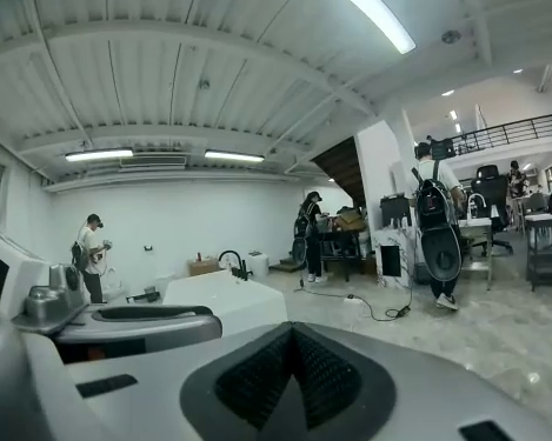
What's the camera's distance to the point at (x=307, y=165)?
526.6cm
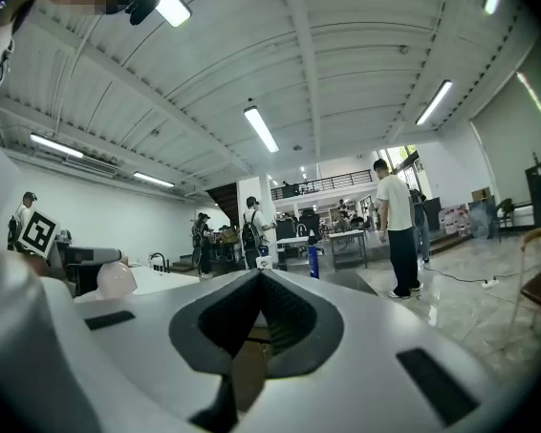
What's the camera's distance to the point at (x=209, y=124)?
216.5cm
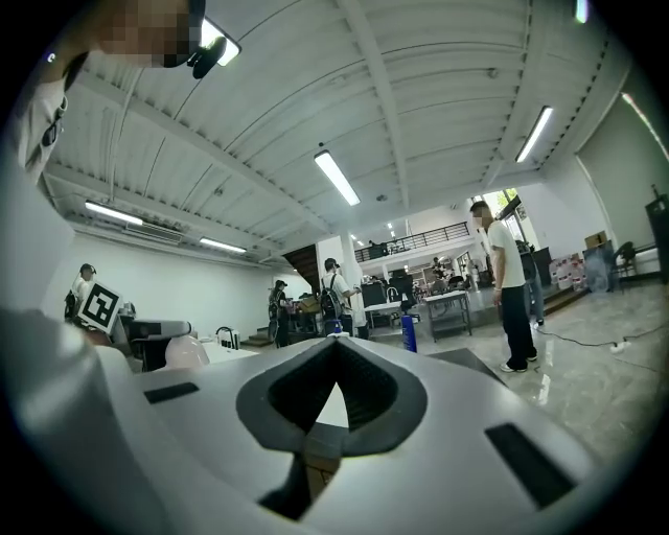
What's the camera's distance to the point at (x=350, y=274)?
380.8cm
